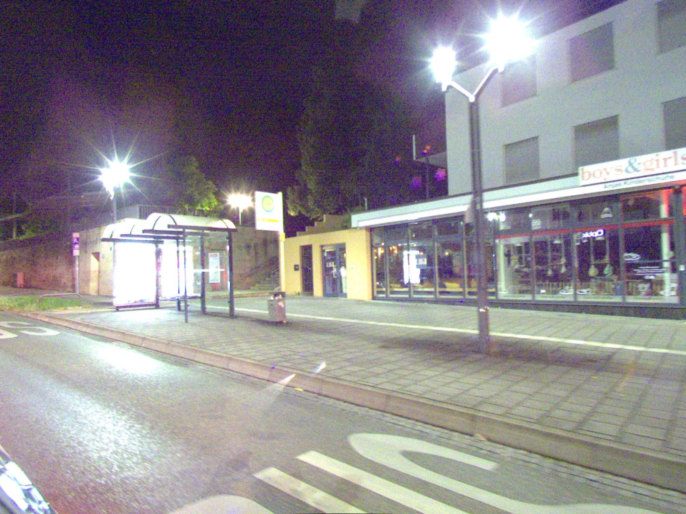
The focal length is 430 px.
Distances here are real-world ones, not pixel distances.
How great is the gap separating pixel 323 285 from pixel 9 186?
61797 millimetres

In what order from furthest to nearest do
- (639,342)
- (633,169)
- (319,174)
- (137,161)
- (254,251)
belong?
1. (137,161)
2. (319,174)
3. (254,251)
4. (633,169)
5. (639,342)

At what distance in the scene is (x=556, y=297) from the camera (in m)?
11.5

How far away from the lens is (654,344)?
7052 millimetres

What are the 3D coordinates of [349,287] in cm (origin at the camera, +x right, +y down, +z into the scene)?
(28, 117, 1702)

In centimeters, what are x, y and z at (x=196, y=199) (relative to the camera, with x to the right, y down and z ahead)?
(-1097, -414, 3198)

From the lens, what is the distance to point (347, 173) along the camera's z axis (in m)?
30.2

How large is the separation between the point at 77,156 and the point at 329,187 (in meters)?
40.0

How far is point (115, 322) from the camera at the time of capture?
10886mm

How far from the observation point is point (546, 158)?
49.2 ft

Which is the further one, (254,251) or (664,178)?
(254,251)

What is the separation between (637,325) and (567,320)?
137 centimetres

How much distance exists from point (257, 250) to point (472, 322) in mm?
16340

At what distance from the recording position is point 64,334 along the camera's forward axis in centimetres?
994

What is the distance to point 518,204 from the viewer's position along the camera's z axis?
11.9 metres

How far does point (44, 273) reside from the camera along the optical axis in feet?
87.4

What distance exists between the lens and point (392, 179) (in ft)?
83.7

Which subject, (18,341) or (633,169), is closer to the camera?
(18,341)

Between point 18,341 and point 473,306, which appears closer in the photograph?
point 18,341

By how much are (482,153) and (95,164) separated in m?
57.9

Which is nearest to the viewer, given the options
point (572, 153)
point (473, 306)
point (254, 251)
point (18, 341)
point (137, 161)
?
point (18, 341)

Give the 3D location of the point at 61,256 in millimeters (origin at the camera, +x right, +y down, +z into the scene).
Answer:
(-16528, -47, 25253)

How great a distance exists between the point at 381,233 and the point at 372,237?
1.58ft
